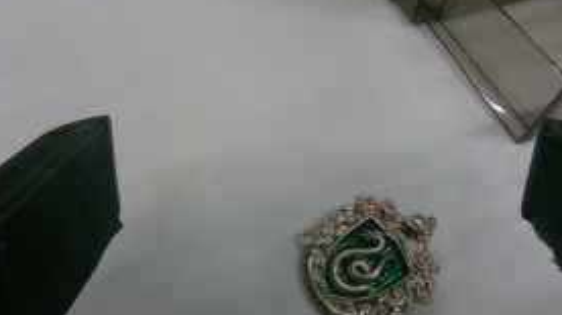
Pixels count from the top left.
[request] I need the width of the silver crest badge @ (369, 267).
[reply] I'd estimate 39 millimetres.
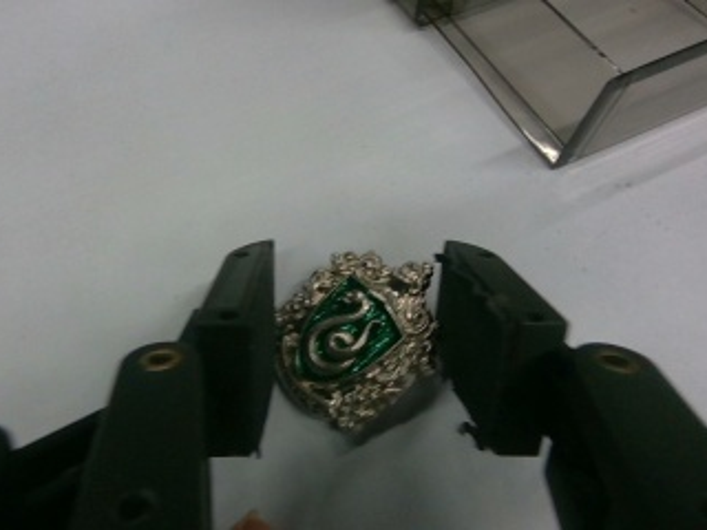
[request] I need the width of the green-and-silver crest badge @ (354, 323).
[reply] I'd estimate 32 millimetres.
